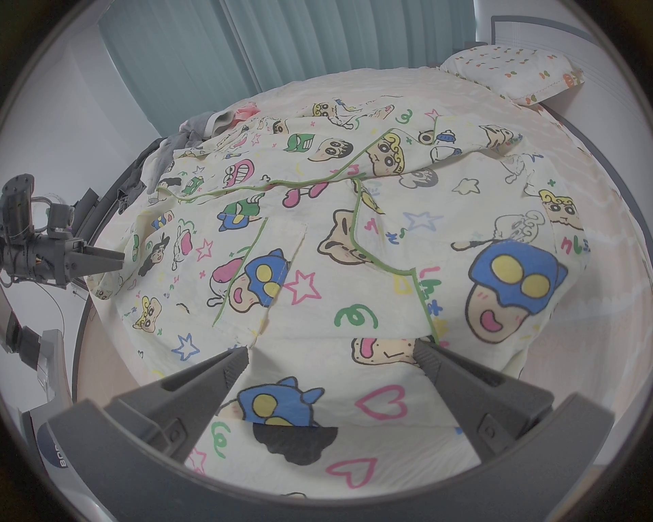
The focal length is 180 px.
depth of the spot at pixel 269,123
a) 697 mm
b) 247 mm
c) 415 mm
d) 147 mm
b
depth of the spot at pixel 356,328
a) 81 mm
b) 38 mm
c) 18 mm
a
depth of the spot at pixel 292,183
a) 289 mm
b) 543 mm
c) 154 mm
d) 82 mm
c
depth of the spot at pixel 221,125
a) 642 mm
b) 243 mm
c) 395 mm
c
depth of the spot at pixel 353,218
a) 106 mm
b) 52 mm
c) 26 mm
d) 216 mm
a
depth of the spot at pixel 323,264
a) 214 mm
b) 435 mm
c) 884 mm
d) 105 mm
d
